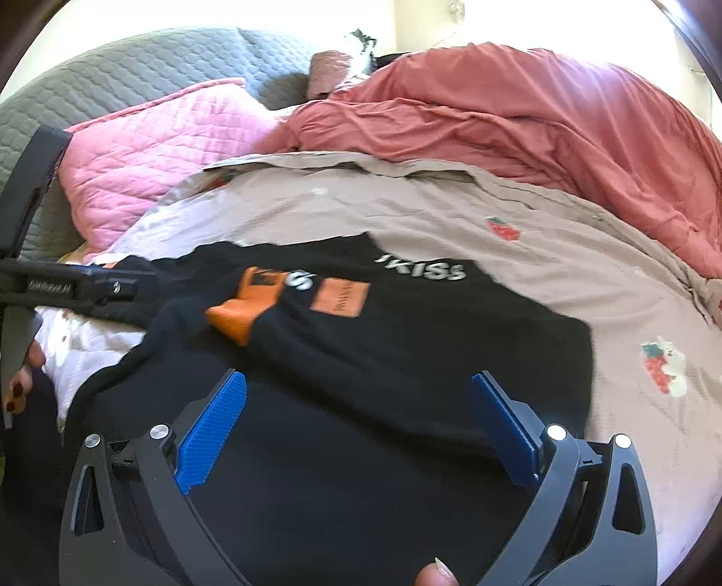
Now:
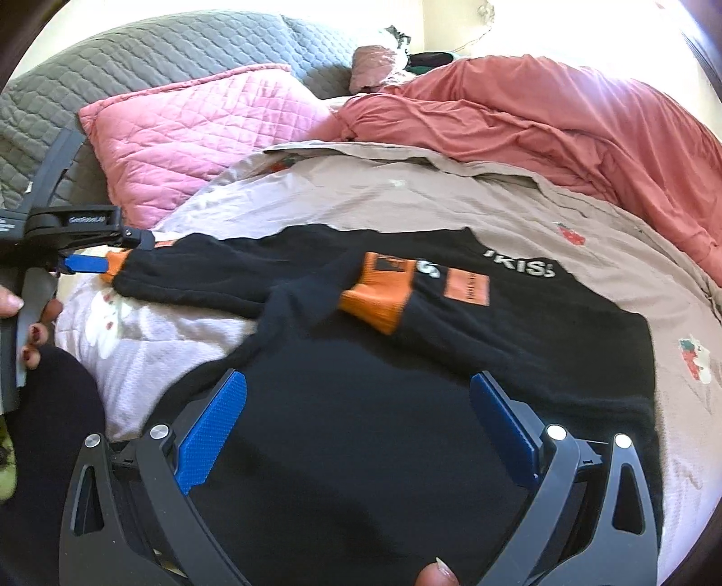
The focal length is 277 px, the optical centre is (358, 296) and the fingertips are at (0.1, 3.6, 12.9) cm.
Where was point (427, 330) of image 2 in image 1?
[271, 345]
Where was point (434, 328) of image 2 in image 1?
[279, 344]
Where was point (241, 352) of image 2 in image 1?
[128, 361]
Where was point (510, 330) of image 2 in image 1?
[376, 344]
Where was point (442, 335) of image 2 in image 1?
[283, 351]
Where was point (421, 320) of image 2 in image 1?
[269, 335]
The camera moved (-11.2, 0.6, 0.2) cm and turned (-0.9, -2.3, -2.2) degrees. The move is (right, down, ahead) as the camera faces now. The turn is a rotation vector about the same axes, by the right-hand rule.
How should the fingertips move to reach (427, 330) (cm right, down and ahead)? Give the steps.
Same point in image 1: (271, 345)
Lens distortion: small
Without the rotation = (271, 345) rotated by (0.9, 2.3, 2.2) degrees = (282, 337)
Shift in x = 282 - 427 = -145 px
Pixels from centre = 282 - 358 = -76 px
Depth = (focal length * move right - pixels from centre * move ahead) / shift = (277 * (-11.2) - (-76) * 0.2) / (-145) = (-3102.4 - (-15.2)) / (-145) = -3087.2 / (-145) = 21.3 cm
Right of the camera: about 5.4 cm
Down from the camera: about 2.7 cm
From the fingertips = (right, down, depth) - fingertips = (5.4, 2.7, 21.3) - (0.1, 3.6, 12.9) = (5.3, -0.9, 8.4) cm
Between the fingers? no
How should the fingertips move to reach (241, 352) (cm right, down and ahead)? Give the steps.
Same point in image 1: (128, 361)
Lens distortion: too large to triangulate
Depth by eye: about 18.4 cm
Right of the camera: about -8.4 cm
Down from the camera: about 4.0 cm
From the fingertips = (right, down, depth) - fingertips = (-8.4, 4.0, 18.4) - (0.1, 3.6, 12.9) = (-8.5, 0.4, 5.5) cm
Between the fingers? no
